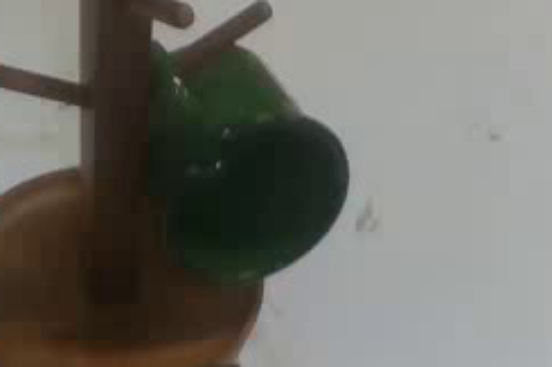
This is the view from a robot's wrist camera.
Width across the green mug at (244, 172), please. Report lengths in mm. 88
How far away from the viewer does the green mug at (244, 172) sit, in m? 0.618
